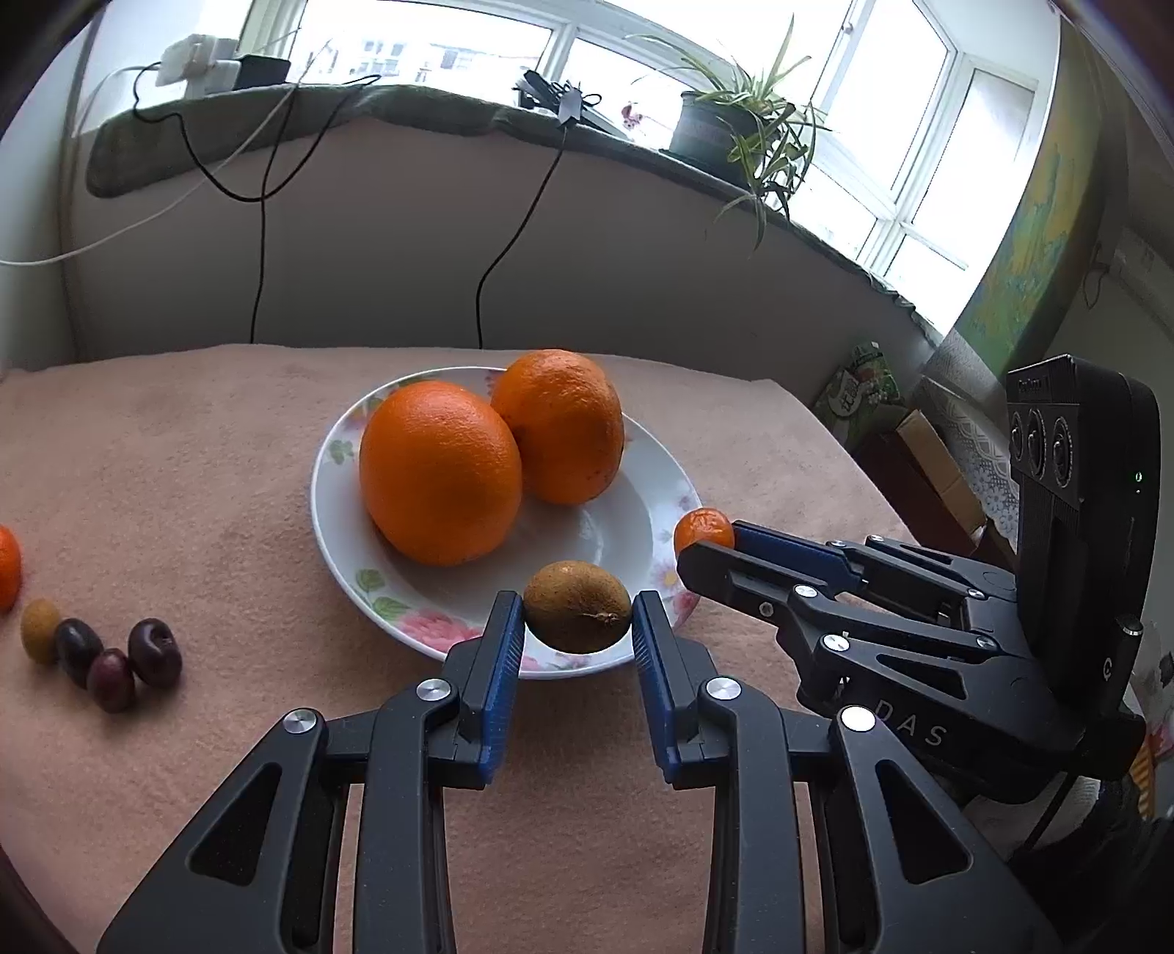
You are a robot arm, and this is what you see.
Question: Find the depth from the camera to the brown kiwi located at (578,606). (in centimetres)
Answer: 11.3 centimetres

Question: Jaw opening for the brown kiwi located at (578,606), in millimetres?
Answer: 28 millimetres

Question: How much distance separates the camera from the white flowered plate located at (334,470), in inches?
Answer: 6.6 inches

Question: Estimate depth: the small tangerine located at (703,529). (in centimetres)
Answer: 16.6 centimetres

